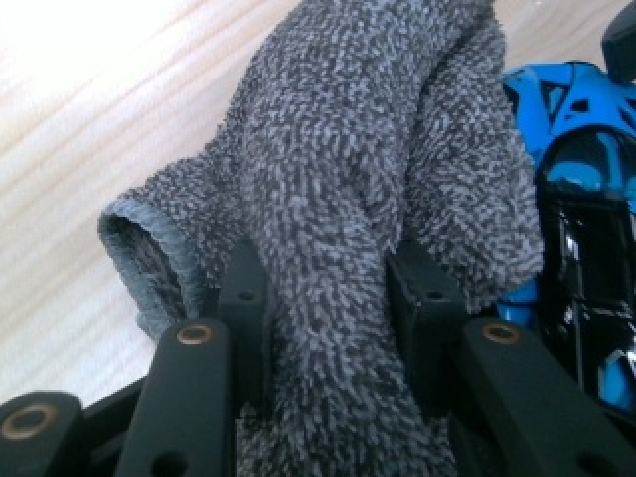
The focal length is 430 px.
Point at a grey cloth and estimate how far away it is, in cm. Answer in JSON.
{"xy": [358, 199], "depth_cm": 8.1}
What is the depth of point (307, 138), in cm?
8.1
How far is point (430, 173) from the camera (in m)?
0.09
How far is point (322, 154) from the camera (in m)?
0.08
